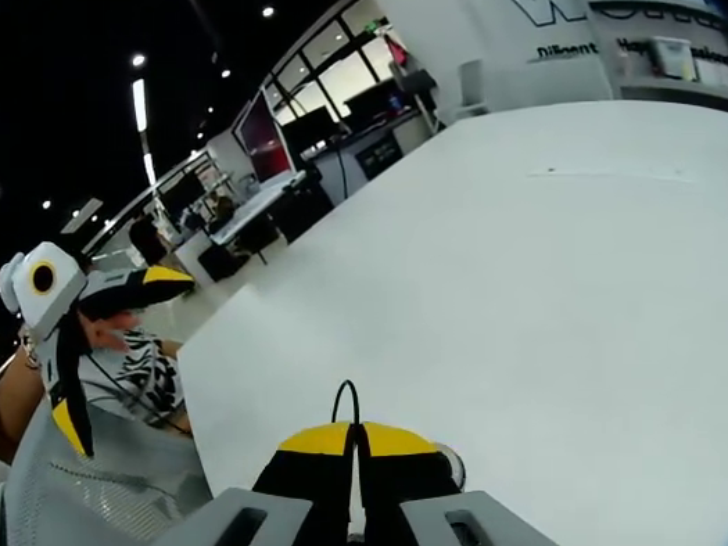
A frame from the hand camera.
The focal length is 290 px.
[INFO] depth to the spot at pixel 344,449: 78mm
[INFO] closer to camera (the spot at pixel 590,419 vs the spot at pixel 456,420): the spot at pixel 590,419
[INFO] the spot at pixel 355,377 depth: 245mm
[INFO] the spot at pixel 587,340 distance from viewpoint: 161mm
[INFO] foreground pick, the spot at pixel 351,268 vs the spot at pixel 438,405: the spot at pixel 438,405
